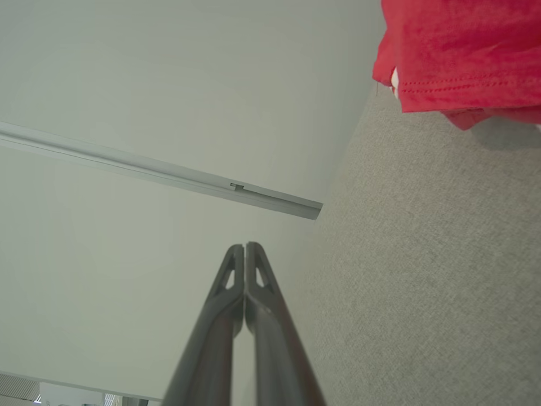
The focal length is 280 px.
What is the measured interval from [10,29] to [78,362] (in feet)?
3.692

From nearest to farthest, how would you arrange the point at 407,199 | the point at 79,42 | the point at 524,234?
1. the point at 524,234
2. the point at 407,199
3. the point at 79,42

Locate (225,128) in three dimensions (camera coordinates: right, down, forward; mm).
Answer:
(-113, -182, 686)

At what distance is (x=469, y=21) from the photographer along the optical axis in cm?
15.4

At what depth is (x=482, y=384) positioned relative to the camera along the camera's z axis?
15.1 cm

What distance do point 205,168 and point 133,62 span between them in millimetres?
286

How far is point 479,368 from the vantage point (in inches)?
6.12

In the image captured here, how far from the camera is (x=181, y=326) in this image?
931 millimetres

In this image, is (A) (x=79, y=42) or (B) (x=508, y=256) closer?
(B) (x=508, y=256)

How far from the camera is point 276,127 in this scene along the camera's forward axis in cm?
69.5

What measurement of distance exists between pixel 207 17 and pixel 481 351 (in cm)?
69.1

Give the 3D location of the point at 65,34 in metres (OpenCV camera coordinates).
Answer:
(-0.449, -0.372, 0.577)

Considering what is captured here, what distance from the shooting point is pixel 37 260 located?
31.40 inches

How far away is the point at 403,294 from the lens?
0.223 metres

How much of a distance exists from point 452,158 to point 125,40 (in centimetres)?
66.9

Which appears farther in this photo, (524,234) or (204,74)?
(204,74)

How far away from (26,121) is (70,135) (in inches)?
4.43

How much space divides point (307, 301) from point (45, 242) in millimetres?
845

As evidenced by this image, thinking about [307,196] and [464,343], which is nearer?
[464,343]

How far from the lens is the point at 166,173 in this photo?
0.722 m

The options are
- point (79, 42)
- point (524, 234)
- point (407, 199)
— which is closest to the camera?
point (524, 234)

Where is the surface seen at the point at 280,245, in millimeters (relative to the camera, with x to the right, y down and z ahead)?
(28, 128, 838)

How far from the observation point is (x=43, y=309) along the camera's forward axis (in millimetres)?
870
